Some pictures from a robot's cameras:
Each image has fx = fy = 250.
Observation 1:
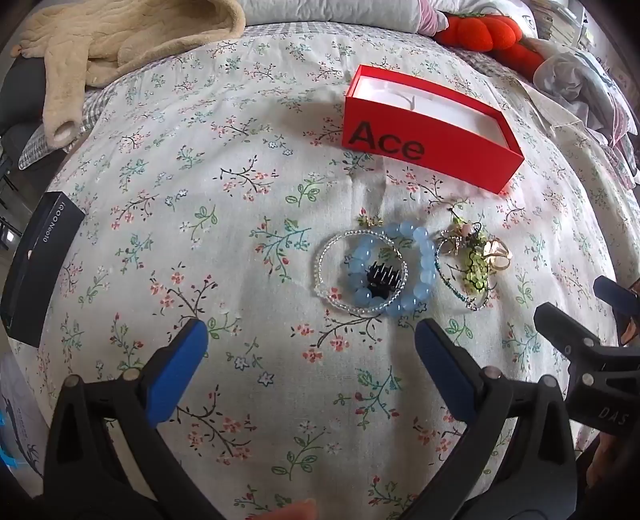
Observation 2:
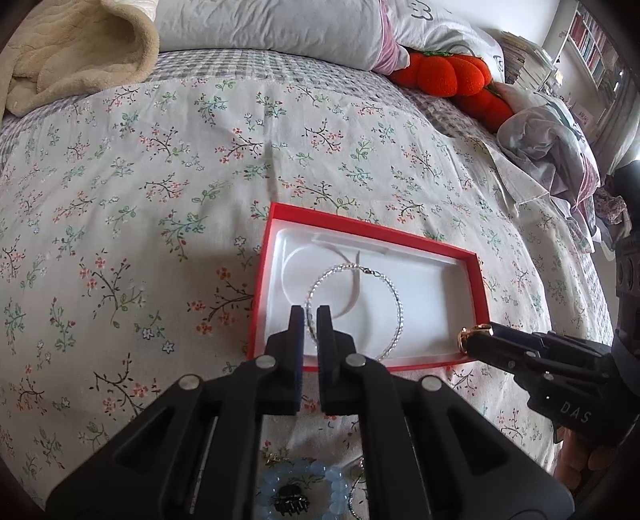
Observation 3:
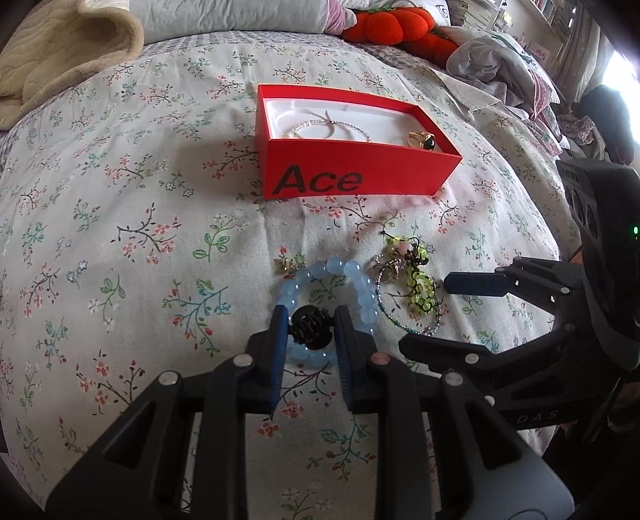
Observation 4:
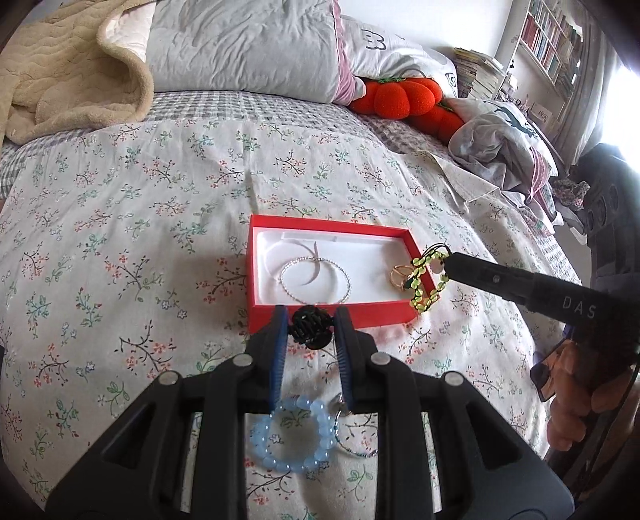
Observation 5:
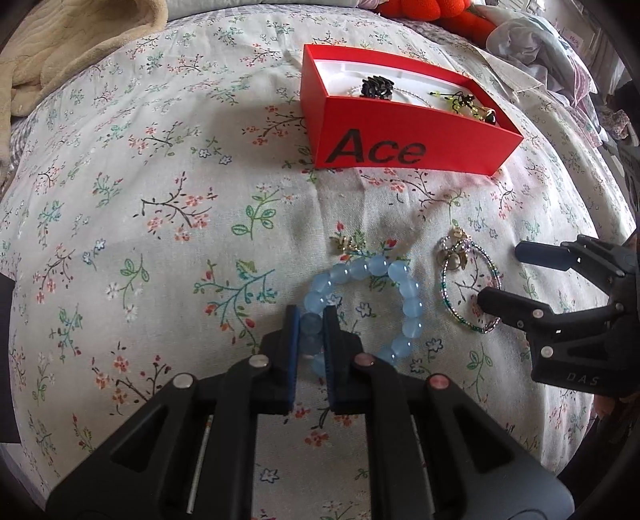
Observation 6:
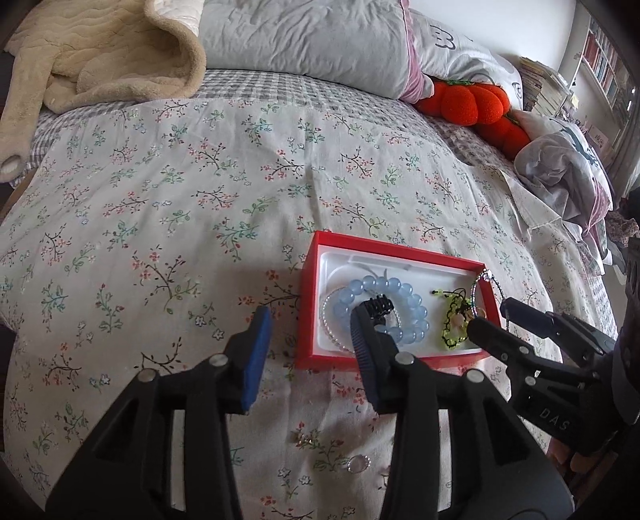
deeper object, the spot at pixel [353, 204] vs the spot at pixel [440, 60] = the spot at pixel [440, 60]
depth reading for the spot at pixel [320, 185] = 308 millimeters
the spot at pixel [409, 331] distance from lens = 166 millimeters
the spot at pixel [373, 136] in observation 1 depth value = 203 millimeters
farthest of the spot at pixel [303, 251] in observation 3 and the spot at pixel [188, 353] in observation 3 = the spot at pixel [303, 251] in observation 3
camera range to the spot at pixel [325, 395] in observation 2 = 67 millimeters
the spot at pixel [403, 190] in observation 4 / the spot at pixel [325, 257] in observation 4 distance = 307 millimeters
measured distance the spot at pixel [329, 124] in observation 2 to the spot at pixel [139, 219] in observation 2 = 265 millimeters
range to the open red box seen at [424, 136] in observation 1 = 182 millimeters
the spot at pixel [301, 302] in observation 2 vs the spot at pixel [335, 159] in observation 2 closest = the spot at pixel [301, 302] in observation 2
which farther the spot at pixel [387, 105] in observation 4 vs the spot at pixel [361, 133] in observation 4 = the spot at pixel [387, 105] in observation 4
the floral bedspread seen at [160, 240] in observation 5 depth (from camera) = 130 millimeters
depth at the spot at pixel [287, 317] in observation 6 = 200 millimeters
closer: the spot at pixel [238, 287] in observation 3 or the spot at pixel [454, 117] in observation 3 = the spot at pixel [238, 287] in observation 3
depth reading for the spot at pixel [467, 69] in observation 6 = 507 millimeters
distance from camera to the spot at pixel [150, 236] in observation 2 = 178 millimeters
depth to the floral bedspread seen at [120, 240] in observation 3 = 145 millimeters
